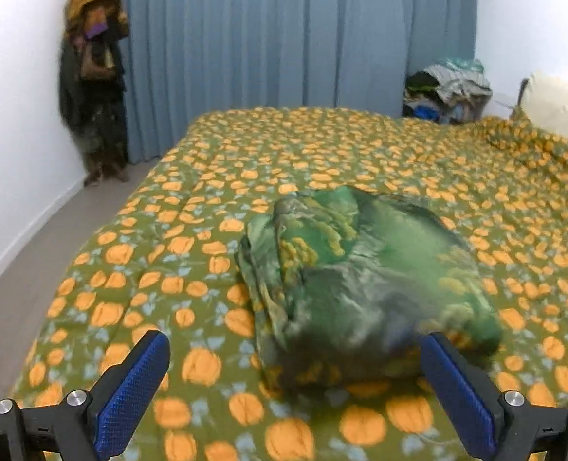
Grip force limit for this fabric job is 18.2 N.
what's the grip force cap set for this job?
The grip force limit is 18.2 N.
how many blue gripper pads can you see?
Two blue gripper pads are visible.
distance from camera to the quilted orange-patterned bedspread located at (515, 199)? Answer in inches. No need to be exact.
28 inches
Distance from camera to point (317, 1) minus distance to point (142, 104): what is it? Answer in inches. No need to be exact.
-14 inches
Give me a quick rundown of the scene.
A folded or bunched green patterned cloth sits on a large bed cover that is olive green with orange motifs. Behind it are blue-grey curtains, with dark items hanging against the wall at left and a pile of fabric at right. Gripper fingers with blue pads show at the bottom edges.
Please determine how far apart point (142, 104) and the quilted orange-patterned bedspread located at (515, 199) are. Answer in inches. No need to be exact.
97 inches
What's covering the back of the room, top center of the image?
It's a blue-grey curtain hanging in vertical folds.
